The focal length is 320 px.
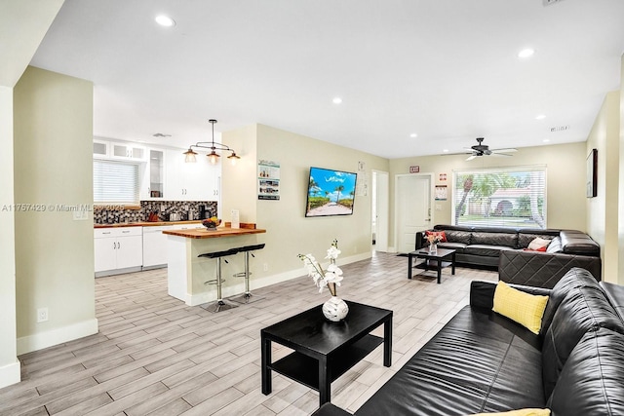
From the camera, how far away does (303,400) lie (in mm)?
2133

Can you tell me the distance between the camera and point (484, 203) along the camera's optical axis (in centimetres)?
721

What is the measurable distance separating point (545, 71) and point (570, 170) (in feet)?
14.4

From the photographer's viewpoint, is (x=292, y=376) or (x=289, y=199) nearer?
(x=292, y=376)

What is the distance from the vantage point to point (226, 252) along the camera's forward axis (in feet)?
13.2

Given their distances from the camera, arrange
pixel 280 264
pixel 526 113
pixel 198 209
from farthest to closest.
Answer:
pixel 198 209 → pixel 280 264 → pixel 526 113

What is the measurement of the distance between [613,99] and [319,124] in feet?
11.3

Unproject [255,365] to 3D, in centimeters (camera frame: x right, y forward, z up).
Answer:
(-46, 256, -129)

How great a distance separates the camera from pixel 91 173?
319 cm

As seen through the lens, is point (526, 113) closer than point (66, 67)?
No

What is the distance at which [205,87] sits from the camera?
3283 millimetres

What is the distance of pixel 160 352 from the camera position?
2.81 meters

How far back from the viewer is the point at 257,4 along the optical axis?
1938 mm

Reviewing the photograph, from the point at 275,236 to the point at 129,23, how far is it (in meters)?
3.46

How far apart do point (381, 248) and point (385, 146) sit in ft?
9.90

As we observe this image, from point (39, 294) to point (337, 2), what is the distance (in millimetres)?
3461

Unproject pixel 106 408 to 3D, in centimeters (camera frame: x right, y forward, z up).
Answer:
(-132, 203, -130)

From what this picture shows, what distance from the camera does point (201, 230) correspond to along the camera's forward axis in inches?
176

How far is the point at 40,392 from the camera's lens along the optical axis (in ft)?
7.27

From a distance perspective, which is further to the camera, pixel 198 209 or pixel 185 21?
pixel 198 209

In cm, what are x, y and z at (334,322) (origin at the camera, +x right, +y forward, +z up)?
(17, 230, -84)

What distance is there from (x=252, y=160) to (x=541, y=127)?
4541 millimetres

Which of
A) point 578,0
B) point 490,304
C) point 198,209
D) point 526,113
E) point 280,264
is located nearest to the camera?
point 578,0
